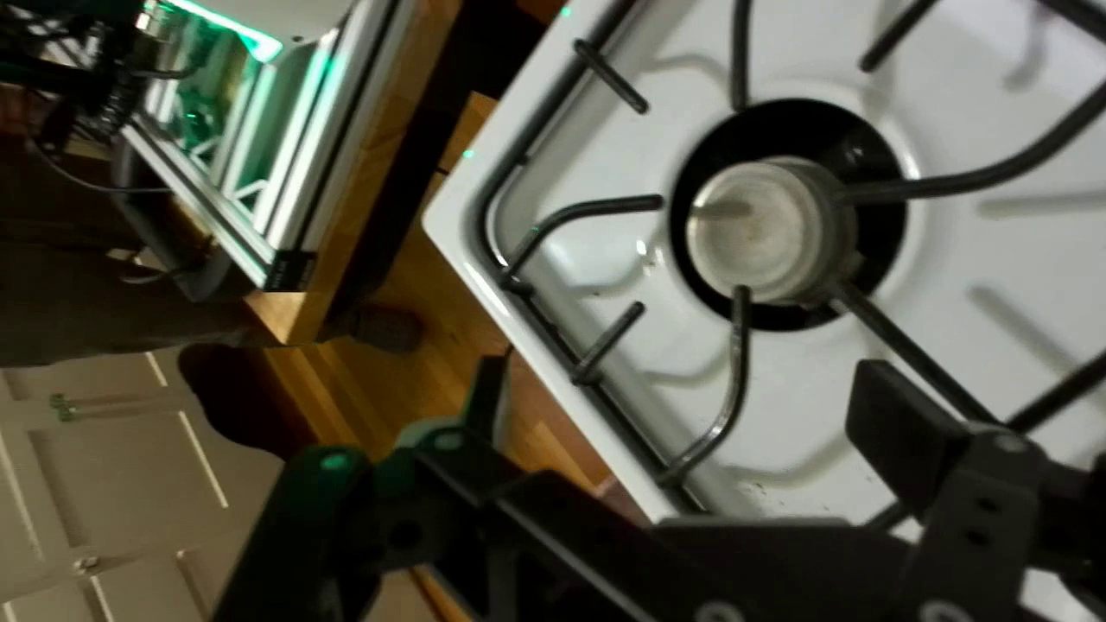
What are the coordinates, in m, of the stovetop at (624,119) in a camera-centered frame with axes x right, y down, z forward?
[0.034, -0.098, 0.320]
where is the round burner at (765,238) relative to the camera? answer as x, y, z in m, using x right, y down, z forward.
[0.089, -0.032, 0.270]
